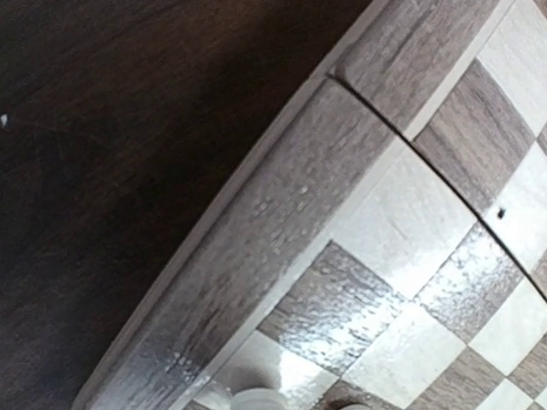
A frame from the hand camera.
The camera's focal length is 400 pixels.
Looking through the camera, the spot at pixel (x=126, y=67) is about 9.9 centimeters away.
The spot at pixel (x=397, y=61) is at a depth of 8.4 centimeters.
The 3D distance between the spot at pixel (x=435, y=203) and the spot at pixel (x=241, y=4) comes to 7.4 centimeters.
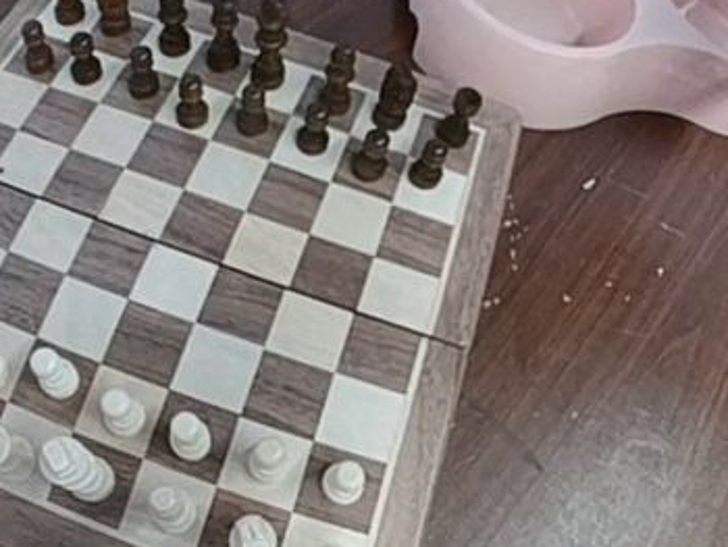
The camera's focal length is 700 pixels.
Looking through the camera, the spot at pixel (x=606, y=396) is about 32.7 centimeters away.
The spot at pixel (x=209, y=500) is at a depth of 25.6 centimeters.
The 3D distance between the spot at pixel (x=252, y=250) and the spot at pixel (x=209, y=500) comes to 10.7 centimeters.
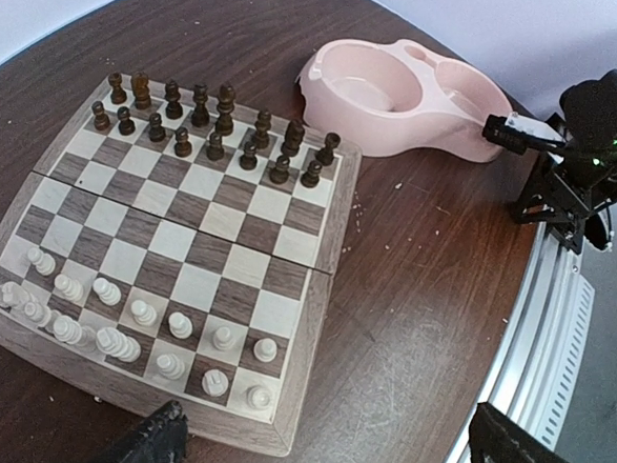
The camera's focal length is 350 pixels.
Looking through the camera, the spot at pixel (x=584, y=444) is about 27.0 centimeters away.
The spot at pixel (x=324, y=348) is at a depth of 27.4 centimeters.
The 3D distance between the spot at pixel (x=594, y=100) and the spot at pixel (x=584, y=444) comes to 37.1 centimeters.
